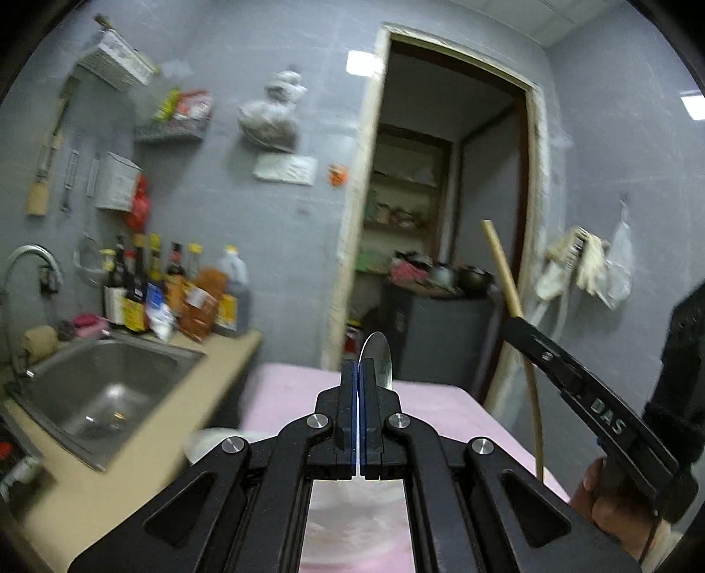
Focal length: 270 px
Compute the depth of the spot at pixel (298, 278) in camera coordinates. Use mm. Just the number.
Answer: 793
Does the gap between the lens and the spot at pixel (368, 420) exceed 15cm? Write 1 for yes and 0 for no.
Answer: 0
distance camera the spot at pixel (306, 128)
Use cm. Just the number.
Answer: 70.6
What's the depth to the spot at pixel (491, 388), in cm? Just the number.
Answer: 101.5
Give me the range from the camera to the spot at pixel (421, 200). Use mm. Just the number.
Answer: 2107
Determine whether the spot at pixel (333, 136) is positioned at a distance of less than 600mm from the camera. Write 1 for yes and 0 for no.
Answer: 0
